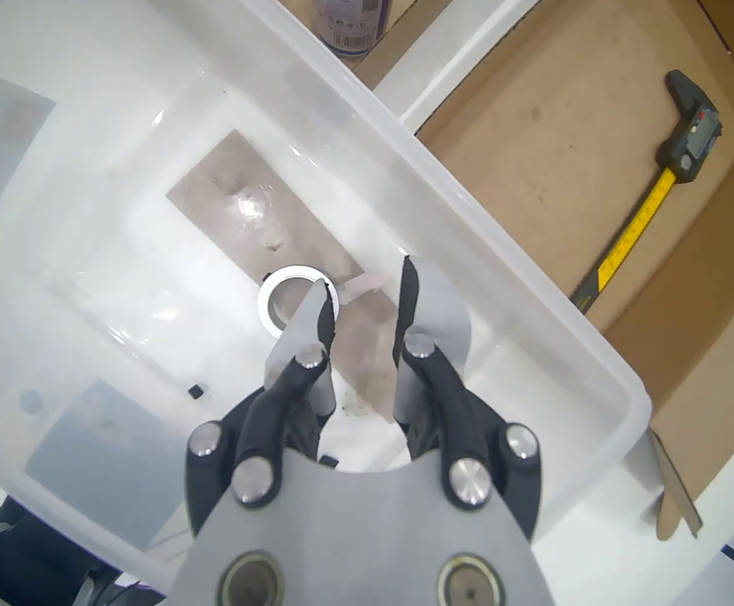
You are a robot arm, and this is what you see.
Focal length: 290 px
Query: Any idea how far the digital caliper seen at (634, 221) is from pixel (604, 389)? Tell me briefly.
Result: About 15.0 centimetres apart.
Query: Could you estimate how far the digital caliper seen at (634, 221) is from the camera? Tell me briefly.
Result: About 19.7 centimetres from the camera.
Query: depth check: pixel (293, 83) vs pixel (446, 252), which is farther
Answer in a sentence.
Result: It's pixel (446, 252).
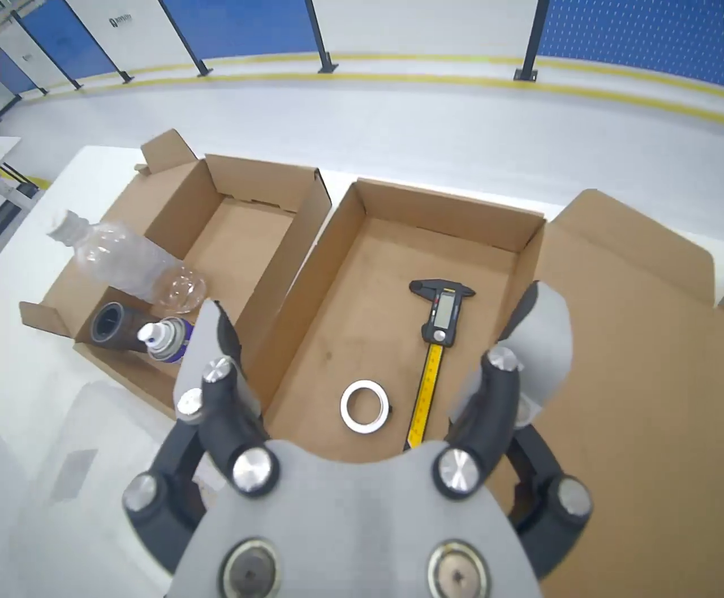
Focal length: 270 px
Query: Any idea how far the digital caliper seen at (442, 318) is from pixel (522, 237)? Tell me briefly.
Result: About 12.3 centimetres apart.
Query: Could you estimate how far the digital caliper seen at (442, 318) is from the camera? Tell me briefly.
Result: About 28.8 centimetres from the camera.
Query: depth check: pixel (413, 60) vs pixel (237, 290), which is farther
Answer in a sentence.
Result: It's pixel (413, 60).
